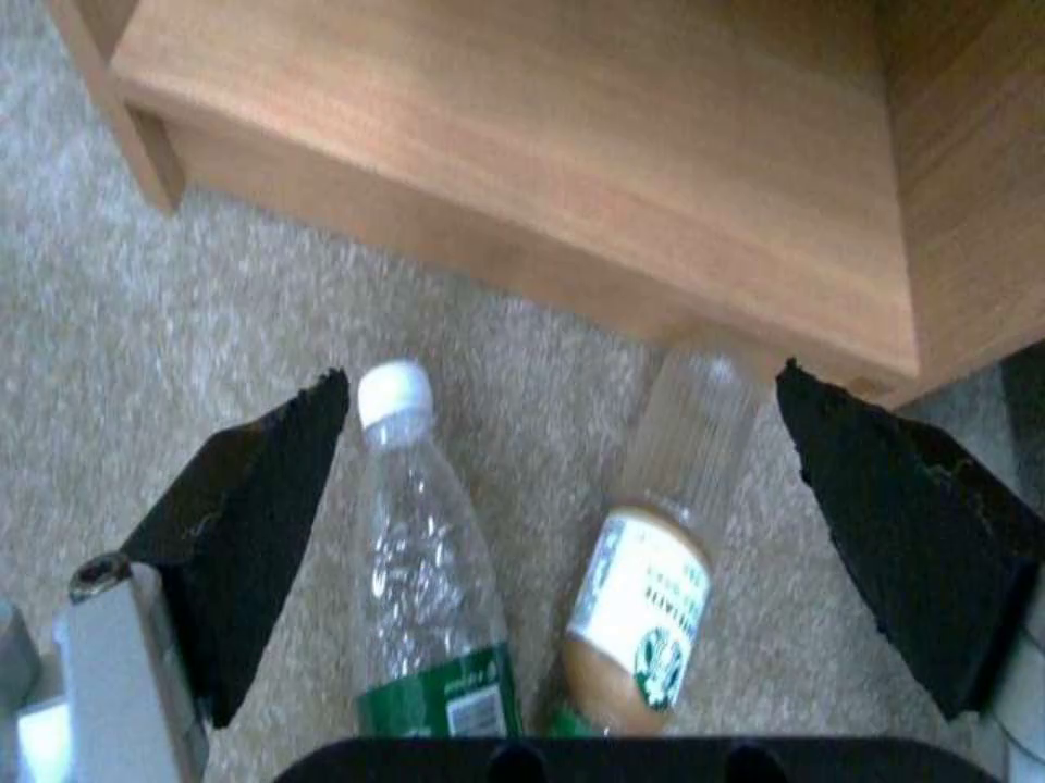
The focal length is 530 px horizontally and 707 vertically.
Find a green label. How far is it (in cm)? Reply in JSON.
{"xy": [463, 697], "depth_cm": 19.2}
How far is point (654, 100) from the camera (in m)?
0.270
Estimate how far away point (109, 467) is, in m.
0.235
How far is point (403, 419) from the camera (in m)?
0.235
